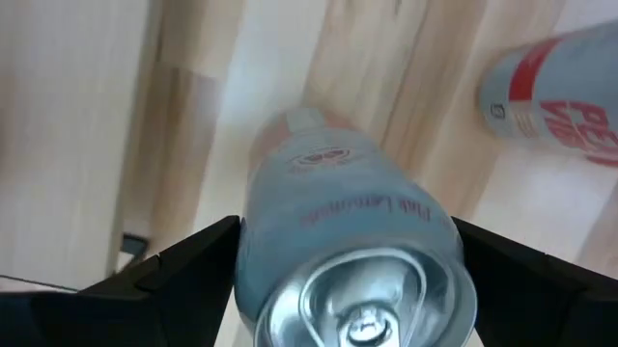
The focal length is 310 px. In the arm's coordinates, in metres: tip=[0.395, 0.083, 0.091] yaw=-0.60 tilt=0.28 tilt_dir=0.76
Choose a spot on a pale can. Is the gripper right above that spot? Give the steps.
Pale can: at (352, 252)
Where the gripper would land: (340, 231)
Error right in the image ≈ -0.003 m
Error up in the image ≈ 0.006 m, ignoring height (the point only appears below the landing spot because of the viewpoint)
Image right, in the arm's axes = (cos(yaw), sin(yaw)) = (cos(-0.60), sin(-0.60)) = (0.825, -0.565)
Image up, in the arm's axes = (-sin(yaw), cos(yaw)) = (0.565, 0.825)
Move = error right × image right + error up × image up = -0.003 × (0.825, -0.565) + 0.006 × (0.565, 0.825) = (0.001, 0.007) m
Goal = tip + move = (0.395, 0.083) + (0.001, 0.007) = (0.396, 0.090) m
Distance to move = √(0.001² + 0.007²) = 0.007 m
Lined up (within 0.02 m)? 0.007 < 0.02, so yes
